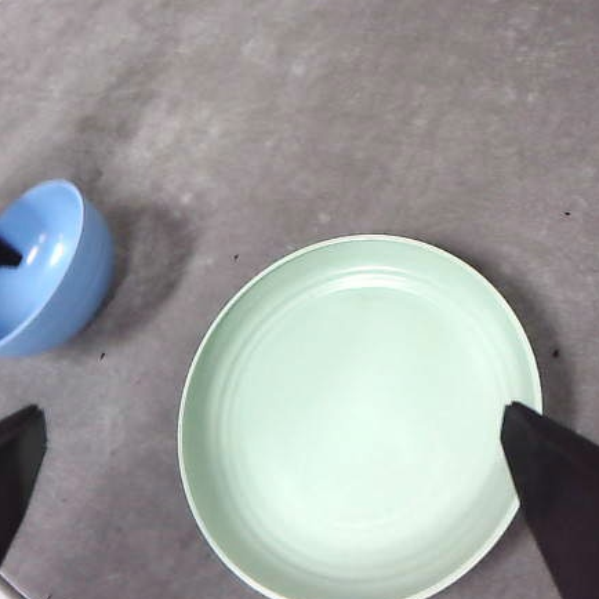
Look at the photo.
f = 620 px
Laterally, the blue bowl located at (8,311) lies away from the gripper tips by 204 millimetres left.
Laterally, the green plate located at (352,380) lies away from the gripper tips by 45 millimetres right.
The remaining forward travel before the fingers are even with the blue bowl located at (8,311) is 336 millimetres.
